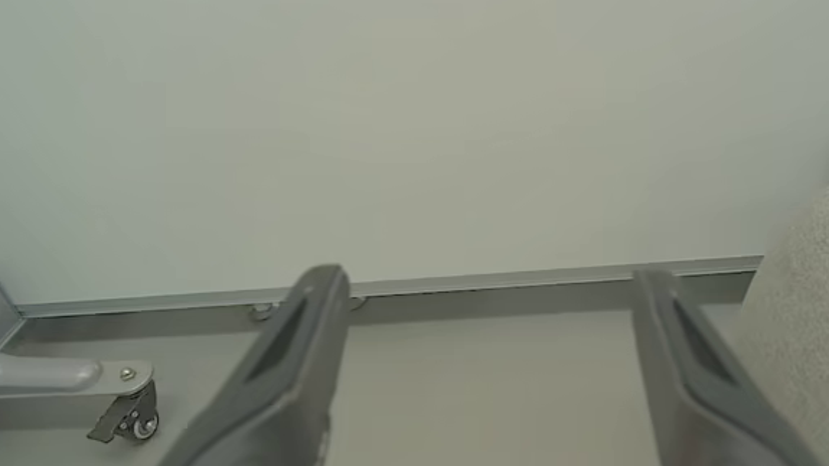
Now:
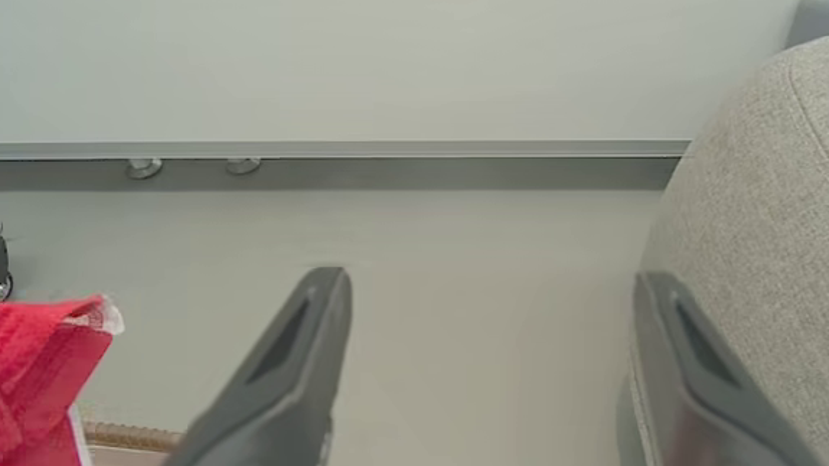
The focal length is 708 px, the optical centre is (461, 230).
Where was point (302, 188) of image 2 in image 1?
[405, 321]
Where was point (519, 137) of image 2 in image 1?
[602, 263]
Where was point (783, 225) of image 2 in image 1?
out of view
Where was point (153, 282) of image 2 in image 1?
hidden
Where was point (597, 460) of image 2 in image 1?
out of view
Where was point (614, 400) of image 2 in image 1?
out of view
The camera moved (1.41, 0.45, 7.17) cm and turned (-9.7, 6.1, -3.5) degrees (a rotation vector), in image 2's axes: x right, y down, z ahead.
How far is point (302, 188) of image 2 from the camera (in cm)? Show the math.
Match in image 1: (405, 321)
Lens distortion: small
Corrected for the turn = (405, 321) rotated by (9.7, -6.1, 3.5) degrees = (327, 195)
Disparity in x = 327 - 302 = 25 px
Pixels from centre = 327 - 461 = -134 px
Depth = (focal length * move right - pixels from centre * move ahead) / disparity = (708 * 1.41 - (-134) * 7.17) / 25 = (998.28 - (-960.78)) / 25 = 1959.06 / 25 = 78.4 cm
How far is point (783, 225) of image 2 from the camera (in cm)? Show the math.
Match in image 1: out of view, so can't triangulate
Depth by eye ~ 28.3 cm
